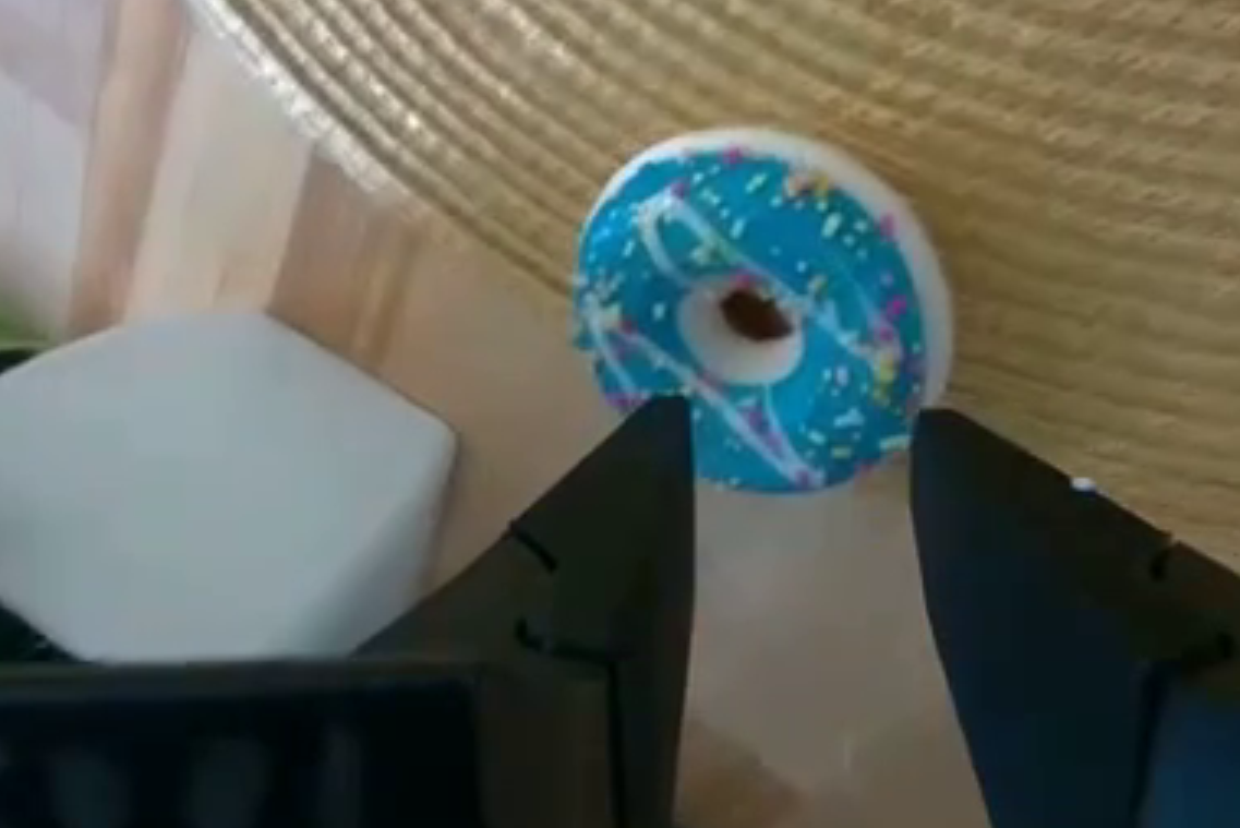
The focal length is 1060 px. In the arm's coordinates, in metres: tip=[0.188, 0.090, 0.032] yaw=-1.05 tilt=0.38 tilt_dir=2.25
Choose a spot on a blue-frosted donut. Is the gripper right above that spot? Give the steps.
Blue-frosted donut: at (750, 309)
Where the gripper would land: (854, 389)
Error right in the image ≈ -0.015 m
Error up in the image ≈ 0.005 m
Image right, in the arm's axes = (cos(yaw), sin(yaw)) = (cos(-1.05), sin(-1.05)) = (0.498, -0.867)
Image up, in the arm's axes = (-sin(yaw), cos(yaw)) = (0.867, 0.498)
Move = error right × image right + error up × image up = -0.015 × (0.498, -0.867) + 0.005 × (0.867, 0.498) = (-0.003, 0.015) m
Goal = tip + move = (0.188, 0.090) + (-0.003, 0.015) = (0.185, 0.105) m
Distance to move = √((-0.003)² + 0.015²) = 0.015 m
Lined up (within 0.02 m)? 0.015 < 0.02, so yes
